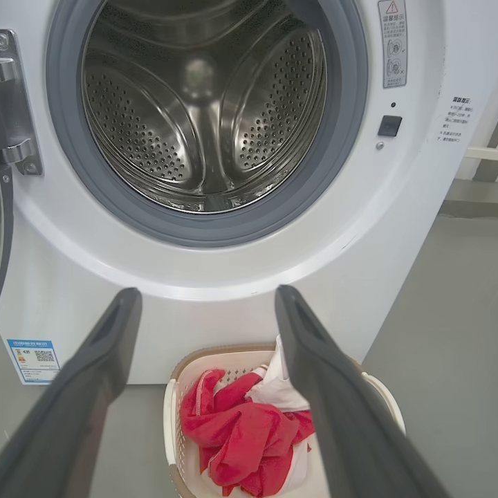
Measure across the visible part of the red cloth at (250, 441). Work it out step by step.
Actual span: about 18.5 cm
Endpoints: (185, 395), (288, 469)
Span in pixels = sqrt((288 - 185)^2 + (469 - 395)^2) = 127 px
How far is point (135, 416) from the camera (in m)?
0.595
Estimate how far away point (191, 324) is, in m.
0.527
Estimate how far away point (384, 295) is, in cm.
51.5
